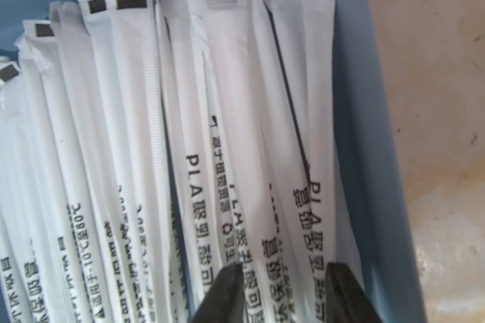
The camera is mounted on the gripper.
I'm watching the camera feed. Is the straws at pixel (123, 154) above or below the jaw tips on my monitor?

Above

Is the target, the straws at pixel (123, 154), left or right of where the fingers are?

Left

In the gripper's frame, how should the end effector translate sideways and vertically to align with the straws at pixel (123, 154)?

6.3 cm left, 2.1 cm up

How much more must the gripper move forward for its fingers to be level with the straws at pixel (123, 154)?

About 4.0 cm

